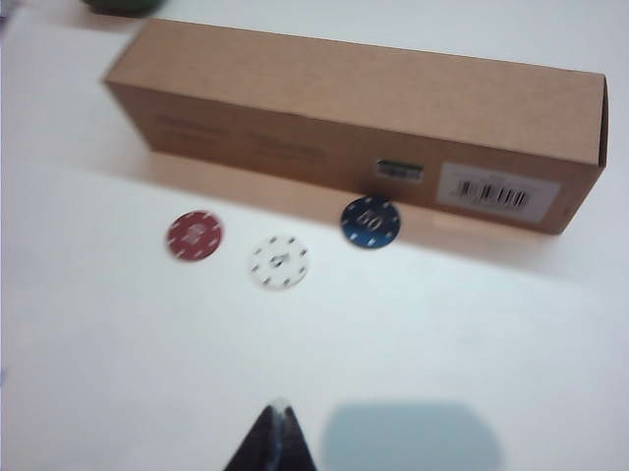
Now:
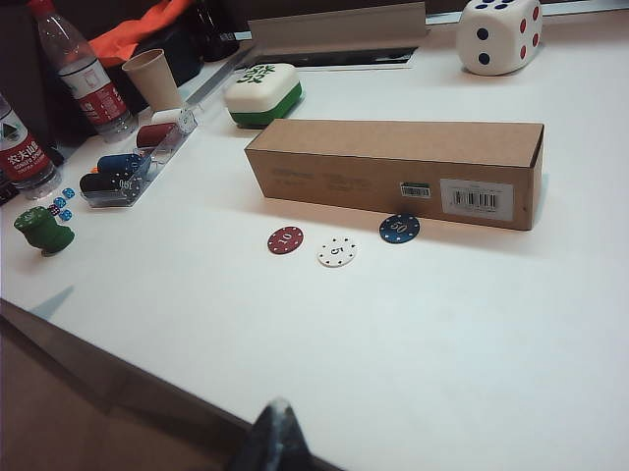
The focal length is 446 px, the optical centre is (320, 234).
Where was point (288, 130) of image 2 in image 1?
[176, 45]
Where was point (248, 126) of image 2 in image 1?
[106, 10]
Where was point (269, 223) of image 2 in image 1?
[165, 201]
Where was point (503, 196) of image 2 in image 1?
[539, 195]
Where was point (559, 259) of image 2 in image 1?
[605, 287]
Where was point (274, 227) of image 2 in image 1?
[174, 210]
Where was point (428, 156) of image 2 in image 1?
[429, 127]
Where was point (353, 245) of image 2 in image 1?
[304, 251]
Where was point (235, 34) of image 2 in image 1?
out of view
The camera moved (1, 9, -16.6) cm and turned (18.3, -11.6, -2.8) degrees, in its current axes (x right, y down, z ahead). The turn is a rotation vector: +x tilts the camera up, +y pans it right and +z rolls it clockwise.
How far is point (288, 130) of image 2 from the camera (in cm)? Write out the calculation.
In image 1: (176, 45)
Lens distortion: small
With the camera's turn undone = (176, 45) rotated by (-18.3, 11.6, 2.8) degrees = (283, 198)
Disparity in y = 198 - 130 = 68 px
Pixels from centre = 198 - 234 = -36 px
Depth = (focal length * move down - pixels from centre * move ahead) / disparity = (446 * 9 - (-36) * (-16.6)) / 68 = (4014 - 597.6) / 68 = 3416.4 / 68 = 50.2 cm
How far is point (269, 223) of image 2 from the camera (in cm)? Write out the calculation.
In image 1: (165, 201)
Lens distortion: small
With the camera's turn undone = (165, 201) rotated by (-18.3, 11.6, 2.8) degrees = (257, 339)
Disparity in y = 339 - 223 = 116 px
Pixels from centre = 339 - 234 = 105 px
Depth = (focal length * move down - pixels from centre * move ahead) / disparity = (446 * 9 - 105 * (-16.6)) / 116 = (4014 - (-1743)) / 116 = 5757 / 116 = 49.6 cm
